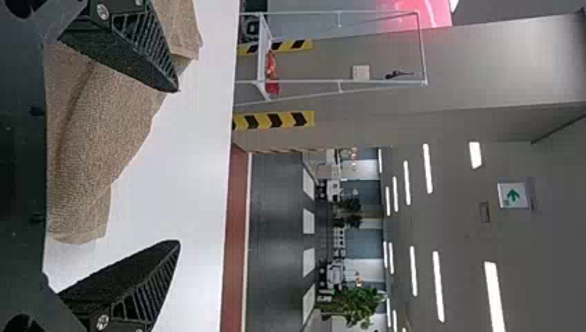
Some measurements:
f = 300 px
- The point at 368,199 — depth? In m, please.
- 12.370 meters.
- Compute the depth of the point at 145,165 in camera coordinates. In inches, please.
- 15.1 inches.
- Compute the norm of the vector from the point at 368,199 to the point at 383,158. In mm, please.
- 2213 millimeters.
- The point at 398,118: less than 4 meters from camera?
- Yes.
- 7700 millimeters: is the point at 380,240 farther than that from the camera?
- Yes.
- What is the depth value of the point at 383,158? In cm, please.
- 1094.5 centimeters.
